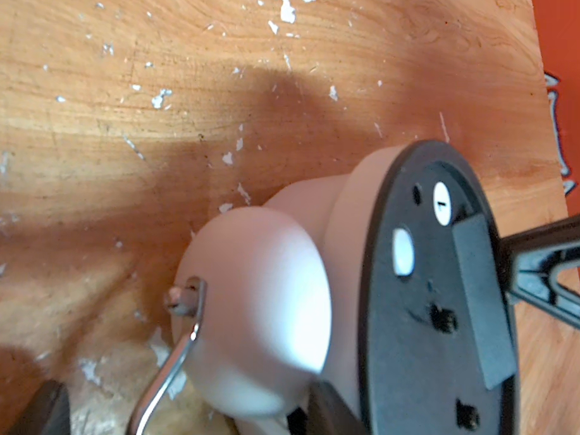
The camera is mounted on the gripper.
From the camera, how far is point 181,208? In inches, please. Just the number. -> 5.1
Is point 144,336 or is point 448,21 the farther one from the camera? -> point 448,21
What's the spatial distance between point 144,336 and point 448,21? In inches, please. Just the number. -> 12.7
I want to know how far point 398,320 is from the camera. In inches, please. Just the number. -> 4.6
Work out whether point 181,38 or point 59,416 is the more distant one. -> point 181,38
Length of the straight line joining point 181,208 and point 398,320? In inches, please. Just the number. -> 2.6
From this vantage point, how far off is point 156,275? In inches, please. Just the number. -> 4.8
